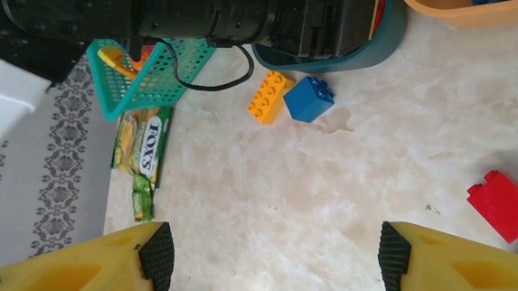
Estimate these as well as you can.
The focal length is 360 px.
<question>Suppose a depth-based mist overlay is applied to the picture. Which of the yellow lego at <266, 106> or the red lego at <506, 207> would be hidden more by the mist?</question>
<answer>the yellow lego</answer>
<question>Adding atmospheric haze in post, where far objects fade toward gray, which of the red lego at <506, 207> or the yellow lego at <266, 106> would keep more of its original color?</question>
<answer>the red lego</answer>
